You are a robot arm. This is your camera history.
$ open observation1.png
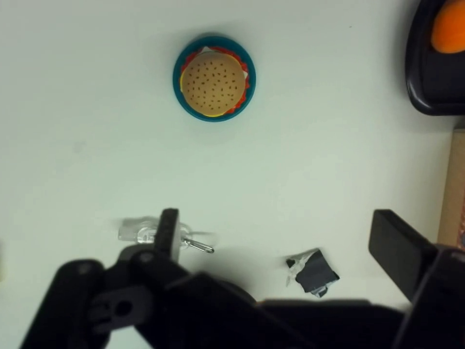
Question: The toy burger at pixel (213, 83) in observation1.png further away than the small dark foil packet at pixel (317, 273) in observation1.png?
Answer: nope

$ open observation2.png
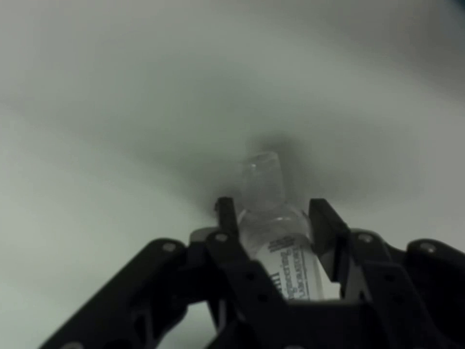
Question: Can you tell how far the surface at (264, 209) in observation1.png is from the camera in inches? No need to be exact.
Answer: 20

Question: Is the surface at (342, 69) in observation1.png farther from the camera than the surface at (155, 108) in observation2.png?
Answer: yep

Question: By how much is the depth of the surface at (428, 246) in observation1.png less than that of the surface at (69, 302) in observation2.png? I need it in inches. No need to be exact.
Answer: 2

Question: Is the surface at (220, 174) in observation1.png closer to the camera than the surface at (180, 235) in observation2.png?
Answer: nope

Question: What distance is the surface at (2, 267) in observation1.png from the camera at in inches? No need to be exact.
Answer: 20

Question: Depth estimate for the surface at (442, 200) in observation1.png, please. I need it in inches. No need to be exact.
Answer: 20

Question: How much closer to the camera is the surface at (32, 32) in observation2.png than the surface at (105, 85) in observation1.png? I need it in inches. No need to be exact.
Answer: 10

